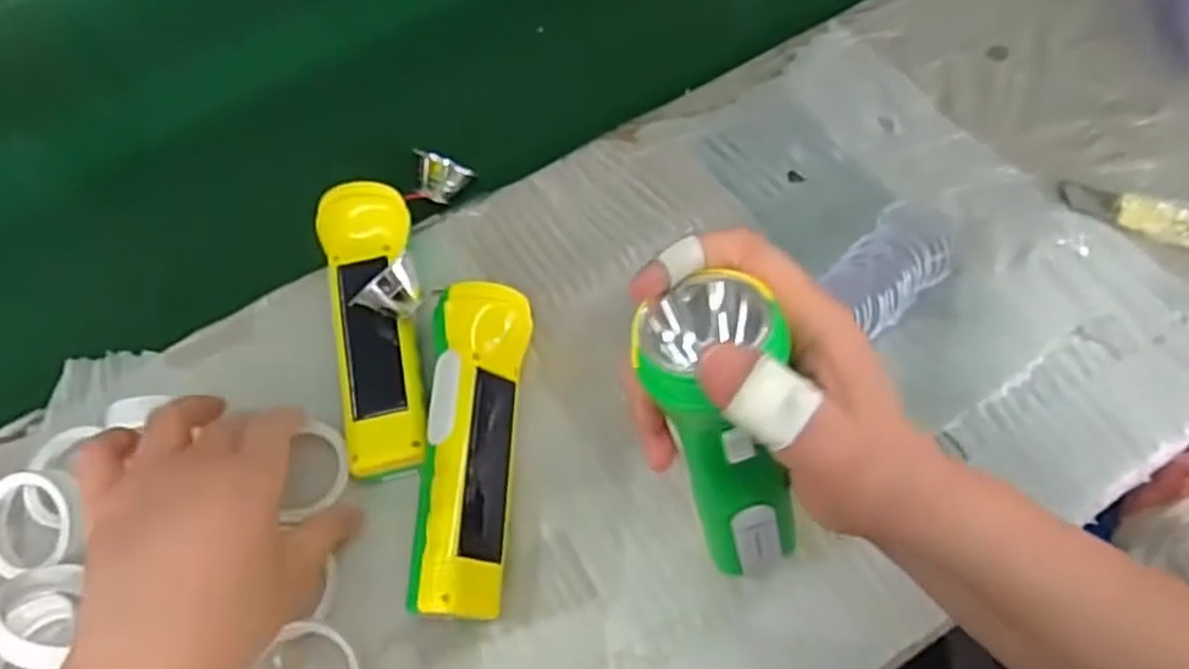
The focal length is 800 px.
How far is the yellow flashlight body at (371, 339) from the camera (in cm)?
43.7
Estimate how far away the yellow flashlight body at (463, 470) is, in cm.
39.9
